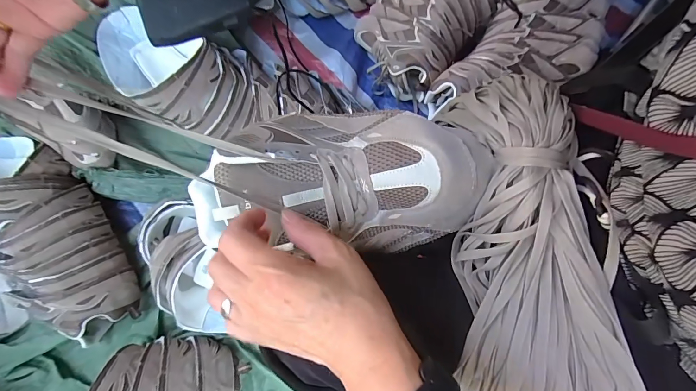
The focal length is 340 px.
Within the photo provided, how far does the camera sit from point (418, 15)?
2.411 ft

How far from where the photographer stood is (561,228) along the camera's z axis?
0.26 metres

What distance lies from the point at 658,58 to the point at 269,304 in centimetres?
72.4

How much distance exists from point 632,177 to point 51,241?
853 mm

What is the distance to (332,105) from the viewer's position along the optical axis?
707mm

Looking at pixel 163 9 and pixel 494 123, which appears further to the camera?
pixel 494 123

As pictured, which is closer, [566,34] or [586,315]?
[586,315]

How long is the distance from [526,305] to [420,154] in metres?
0.14

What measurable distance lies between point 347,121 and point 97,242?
2.070 ft

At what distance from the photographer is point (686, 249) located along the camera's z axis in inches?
6.50

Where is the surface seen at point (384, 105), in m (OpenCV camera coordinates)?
(0.092, -0.225, 0.852)

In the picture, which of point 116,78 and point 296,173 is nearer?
point 296,173

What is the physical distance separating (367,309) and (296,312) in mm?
41

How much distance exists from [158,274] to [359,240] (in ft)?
1.61

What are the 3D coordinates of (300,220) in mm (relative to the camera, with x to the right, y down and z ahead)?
(-34, 18, 244)

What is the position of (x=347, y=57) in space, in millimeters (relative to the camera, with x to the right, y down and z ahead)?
(-2, -348, 854)

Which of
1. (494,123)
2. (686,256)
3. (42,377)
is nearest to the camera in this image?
(686,256)

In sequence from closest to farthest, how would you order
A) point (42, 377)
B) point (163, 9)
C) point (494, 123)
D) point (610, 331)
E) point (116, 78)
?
1. point (163, 9)
2. point (610, 331)
3. point (494, 123)
4. point (116, 78)
5. point (42, 377)

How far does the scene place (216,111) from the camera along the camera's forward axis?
0.66 metres

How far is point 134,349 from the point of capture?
627mm

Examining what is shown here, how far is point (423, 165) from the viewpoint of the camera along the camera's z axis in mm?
276

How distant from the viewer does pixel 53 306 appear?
0.61 meters

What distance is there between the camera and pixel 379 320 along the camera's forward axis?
0.651 feet
